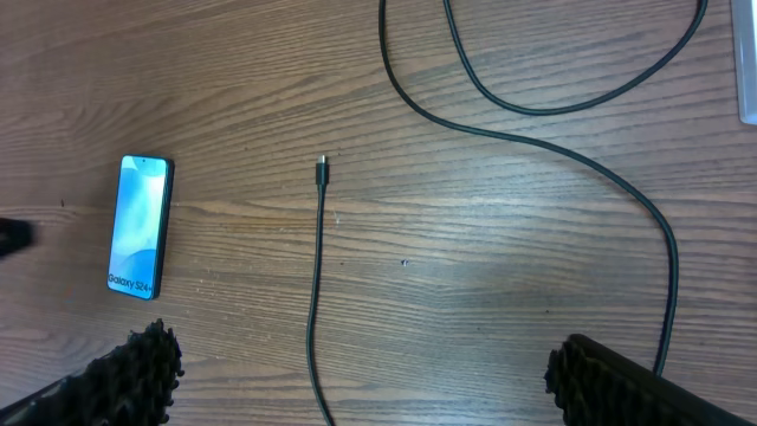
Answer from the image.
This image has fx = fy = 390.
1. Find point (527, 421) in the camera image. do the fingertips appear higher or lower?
higher
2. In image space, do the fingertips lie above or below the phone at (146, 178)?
below
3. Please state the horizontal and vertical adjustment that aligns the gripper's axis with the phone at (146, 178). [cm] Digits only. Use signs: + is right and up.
[-25.7, -7.1]
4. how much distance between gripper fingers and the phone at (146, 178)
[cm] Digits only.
42.2
